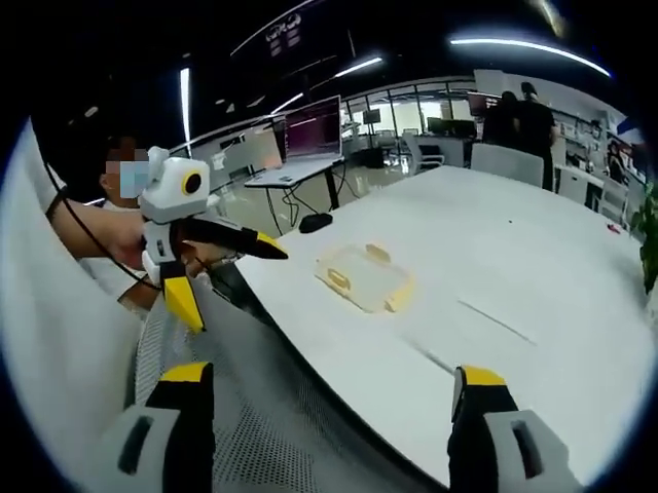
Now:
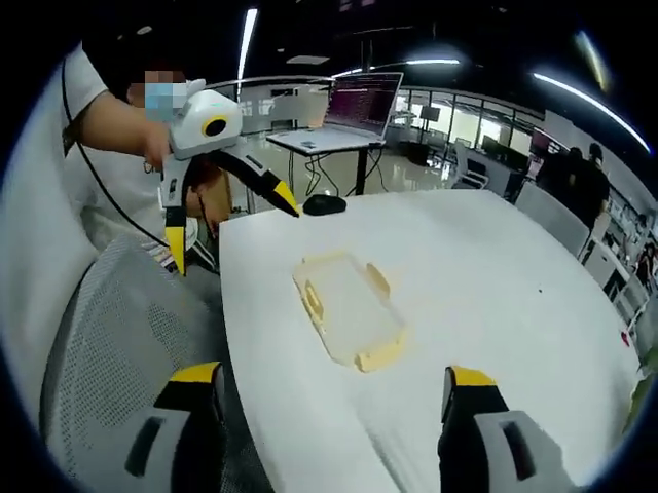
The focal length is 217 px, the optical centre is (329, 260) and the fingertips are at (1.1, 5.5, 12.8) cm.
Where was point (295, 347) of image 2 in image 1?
[337, 315]
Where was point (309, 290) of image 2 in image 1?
[333, 274]
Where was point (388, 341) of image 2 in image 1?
[401, 285]
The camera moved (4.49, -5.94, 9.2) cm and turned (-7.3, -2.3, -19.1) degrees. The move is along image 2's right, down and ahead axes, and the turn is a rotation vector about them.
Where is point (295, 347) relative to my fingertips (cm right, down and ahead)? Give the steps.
In image 1: (337, 315)
Lens distortion: too large to triangulate
Estimated depth: about 24.1 cm
Right of the camera: about -4.1 cm
Down from the camera: about 10.4 cm
Offset = (right, down, depth) - fingertips = (-4.1, 10.4, 24.1) - (1.1, 5.5, 12.8) = (-5.2, 4.9, 11.3) cm
Between the fingers? no
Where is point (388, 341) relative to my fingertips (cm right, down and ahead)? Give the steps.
In image 1: (401, 285)
Lens distortion: small
Without the rotation = (401, 285) rotated by (7.3, 2.3, 19.1) degrees = (402, 281)
Parallax in y = 281 - 341 = -60 px
Pixels from centre = 281 - 260 = 21 px
Depth = (focal length * move down - pixels from centre * move ahead) / parallax = (217 * (-5.94) - 21 * 9.2) / (-60) = (-1288.98 - 193.2) / (-60) = -1482.18 / (-60) = 24.7 cm
Right of the camera: about 7.3 cm
Down from the camera: about 10.0 cm
Offset = (right, down, depth) - fingertips = (7.3, 10.0, 24.7) - (1.1, 5.5, 12.8) = (6.2, 4.5, 11.9) cm
Between the fingers? no
